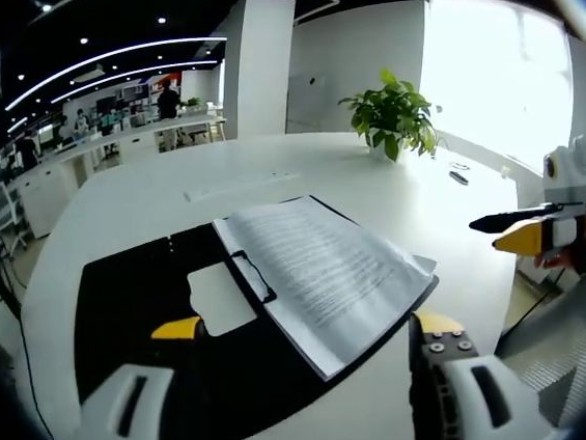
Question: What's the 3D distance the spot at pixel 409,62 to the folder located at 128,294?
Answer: 2.86 m.

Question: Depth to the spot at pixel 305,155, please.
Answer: 0.78 m.

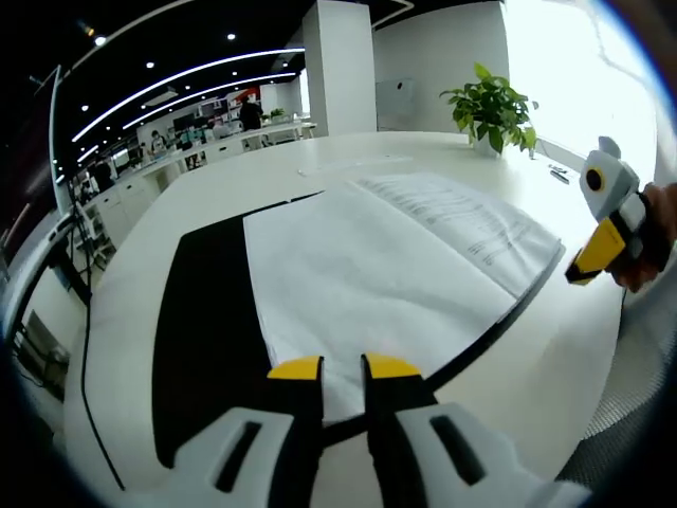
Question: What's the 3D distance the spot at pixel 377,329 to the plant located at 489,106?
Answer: 0.84 m.

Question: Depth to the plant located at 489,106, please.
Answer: 0.52 m.

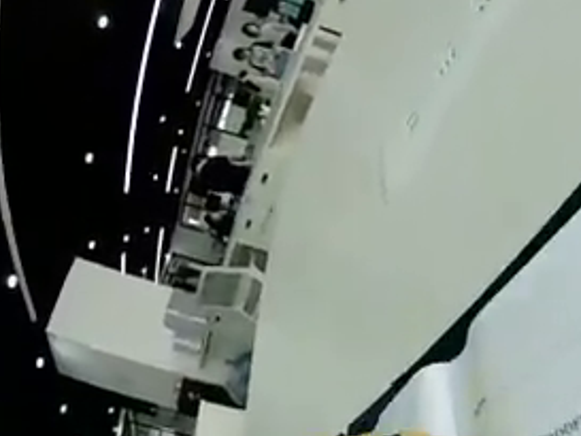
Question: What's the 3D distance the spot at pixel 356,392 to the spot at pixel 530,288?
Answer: 0.14 m.

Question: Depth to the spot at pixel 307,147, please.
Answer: 0.70 m.

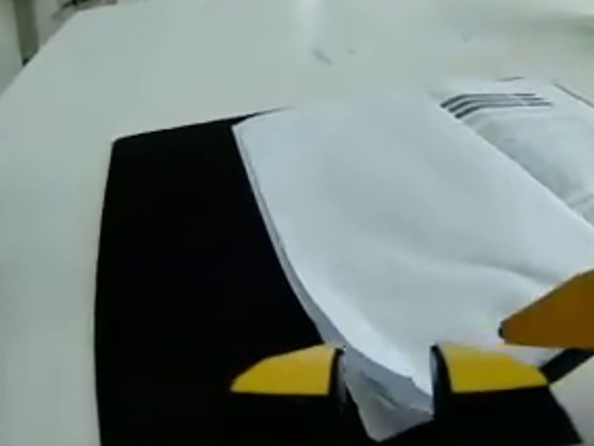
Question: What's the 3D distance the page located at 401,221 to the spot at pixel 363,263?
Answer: 0.04 m.

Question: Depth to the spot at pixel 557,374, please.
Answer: 0.18 m.

